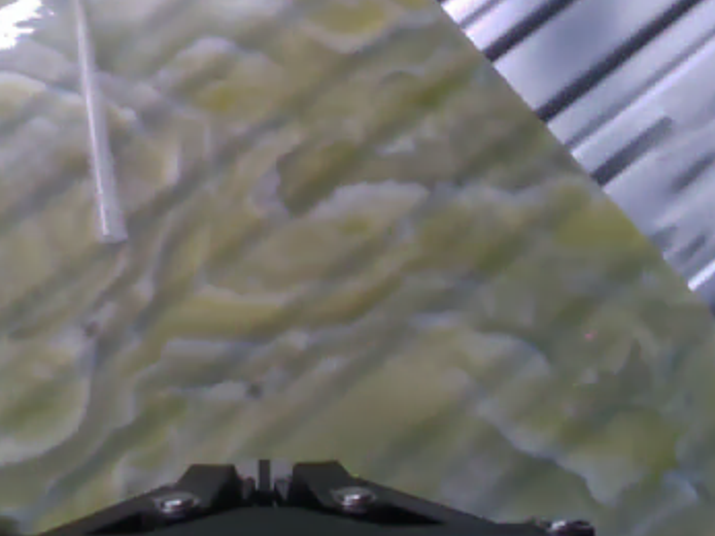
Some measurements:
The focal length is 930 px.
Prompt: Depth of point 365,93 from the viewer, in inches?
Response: about 17.7 inches

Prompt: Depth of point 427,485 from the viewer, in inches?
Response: about 16.4 inches

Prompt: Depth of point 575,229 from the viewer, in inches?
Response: about 17.4 inches

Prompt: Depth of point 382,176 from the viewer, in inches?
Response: about 17.4 inches

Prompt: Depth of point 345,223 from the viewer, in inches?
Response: about 17.2 inches

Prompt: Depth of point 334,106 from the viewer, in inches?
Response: about 17.7 inches

